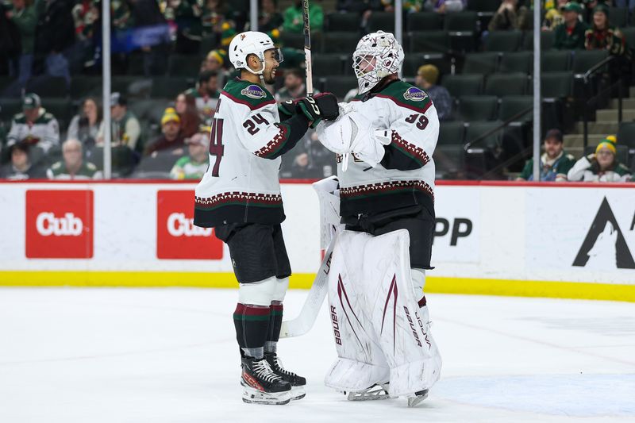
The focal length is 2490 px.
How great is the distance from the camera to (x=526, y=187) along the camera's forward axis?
56.4 ft

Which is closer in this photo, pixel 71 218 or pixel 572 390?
pixel 572 390

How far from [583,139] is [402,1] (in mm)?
2636

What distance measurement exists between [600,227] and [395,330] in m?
7.64

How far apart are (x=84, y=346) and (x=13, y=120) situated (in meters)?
7.67

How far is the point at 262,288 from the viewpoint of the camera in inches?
366

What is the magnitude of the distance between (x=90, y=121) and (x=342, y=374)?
1043cm

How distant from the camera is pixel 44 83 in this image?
21.0 metres

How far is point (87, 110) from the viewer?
1966 cm

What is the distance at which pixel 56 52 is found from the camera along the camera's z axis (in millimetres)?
21609

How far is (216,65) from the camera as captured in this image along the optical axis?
2048 cm

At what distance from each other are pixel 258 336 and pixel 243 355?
5.8 inches

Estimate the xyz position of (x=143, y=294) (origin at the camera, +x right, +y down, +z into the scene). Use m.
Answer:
(-1.25, 0.59, 17.80)

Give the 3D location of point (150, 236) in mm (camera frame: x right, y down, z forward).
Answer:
(-1260, 186, 18750)

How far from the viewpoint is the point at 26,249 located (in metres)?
18.9

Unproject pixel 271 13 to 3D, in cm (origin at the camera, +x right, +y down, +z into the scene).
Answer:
(-41, -175, 2191)

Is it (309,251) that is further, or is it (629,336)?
(309,251)

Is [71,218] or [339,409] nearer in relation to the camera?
[339,409]

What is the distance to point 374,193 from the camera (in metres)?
9.26

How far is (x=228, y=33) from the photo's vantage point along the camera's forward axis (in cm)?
2203

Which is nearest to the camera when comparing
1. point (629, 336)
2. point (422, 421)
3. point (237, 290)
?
point (422, 421)

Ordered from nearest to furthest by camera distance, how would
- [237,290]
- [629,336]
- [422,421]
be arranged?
[422,421] → [629,336] → [237,290]

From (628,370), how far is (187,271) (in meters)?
8.20
